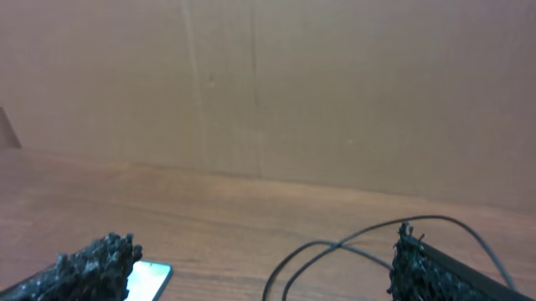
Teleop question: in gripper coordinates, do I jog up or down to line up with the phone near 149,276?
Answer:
Down.
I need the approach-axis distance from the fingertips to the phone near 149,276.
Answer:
0.219 m.
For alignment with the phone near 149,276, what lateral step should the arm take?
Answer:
Left by 0.177 m.
